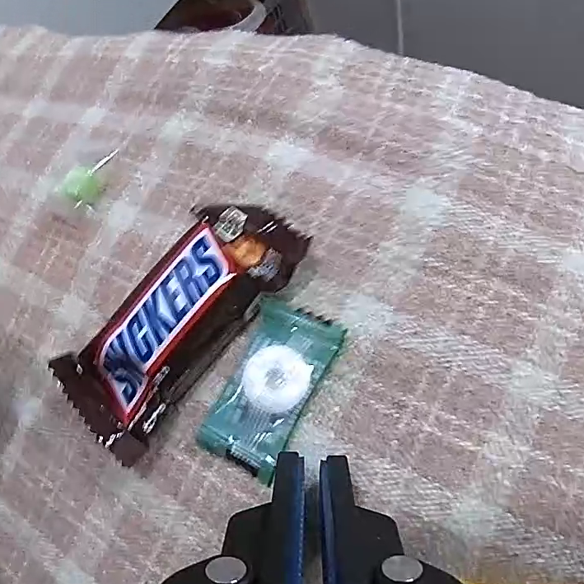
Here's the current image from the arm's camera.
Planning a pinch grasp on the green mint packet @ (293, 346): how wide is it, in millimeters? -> 21
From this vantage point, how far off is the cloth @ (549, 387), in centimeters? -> 12.2
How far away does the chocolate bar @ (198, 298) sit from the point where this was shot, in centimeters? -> 13.2
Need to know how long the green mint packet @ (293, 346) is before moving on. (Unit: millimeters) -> 45
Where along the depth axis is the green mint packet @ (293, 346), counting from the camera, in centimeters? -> 13.7
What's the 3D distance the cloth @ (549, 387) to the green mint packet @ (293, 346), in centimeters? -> 7.0
